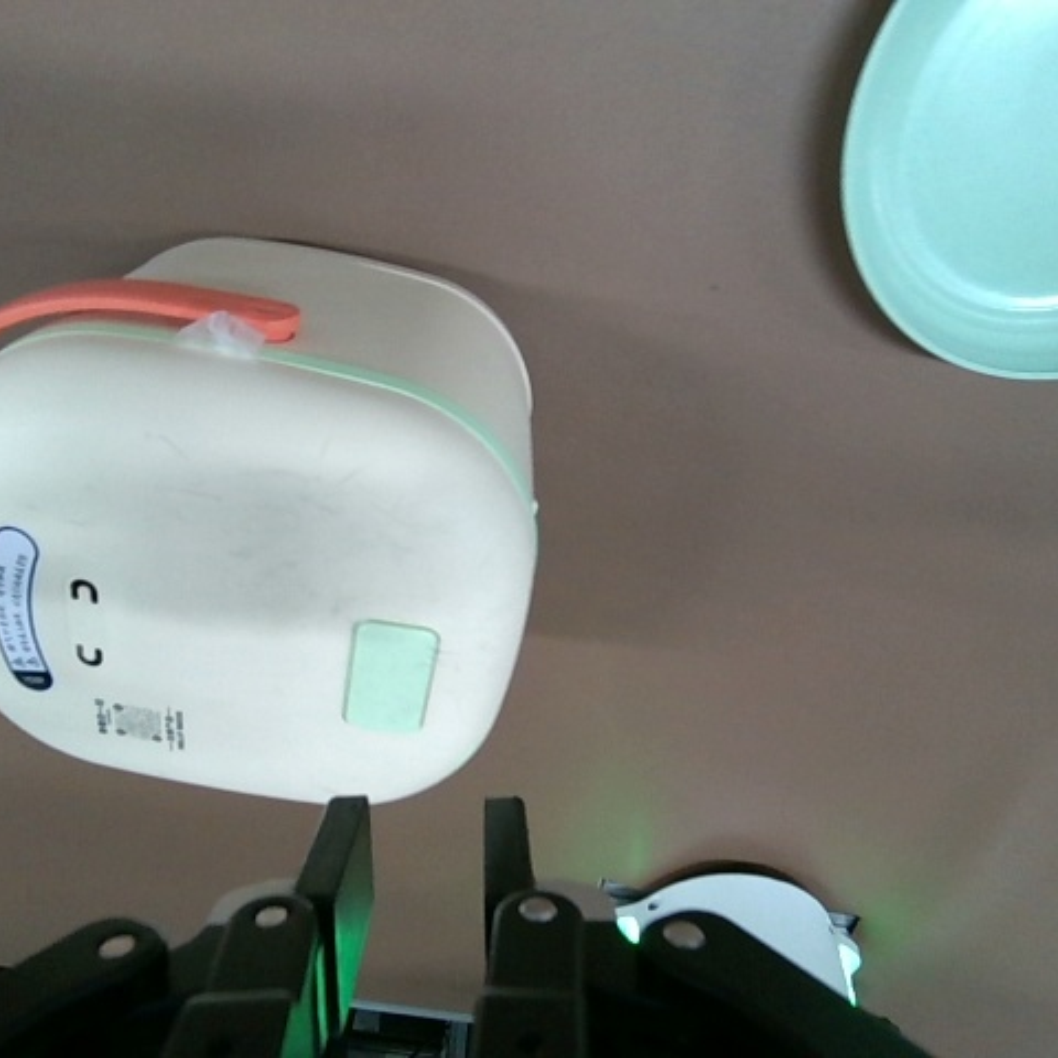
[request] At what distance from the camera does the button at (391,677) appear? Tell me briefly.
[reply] In camera coordinates, the button at (391,677) has a depth of 263 mm.
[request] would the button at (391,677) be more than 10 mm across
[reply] yes
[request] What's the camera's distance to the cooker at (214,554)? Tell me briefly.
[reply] Measured from the camera, the cooker at (214,554) is 242 mm away.
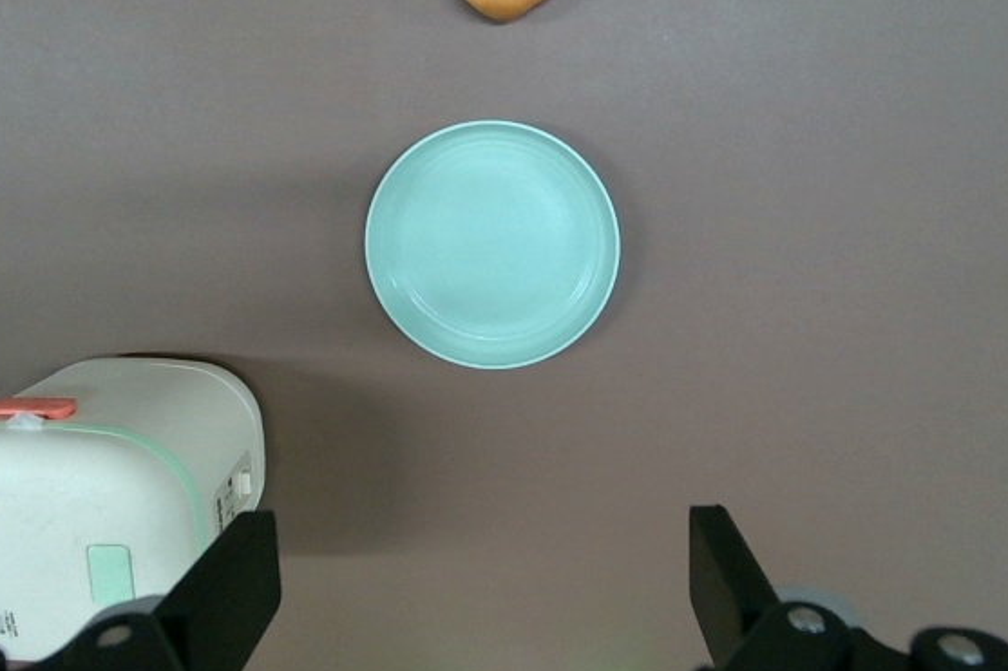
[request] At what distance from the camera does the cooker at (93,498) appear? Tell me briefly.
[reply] In camera coordinates, the cooker at (93,498) has a depth of 427 mm.
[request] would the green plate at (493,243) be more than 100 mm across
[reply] yes
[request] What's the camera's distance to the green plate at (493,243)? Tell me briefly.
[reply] Measured from the camera, the green plate at (493,243) is 564 mm away.
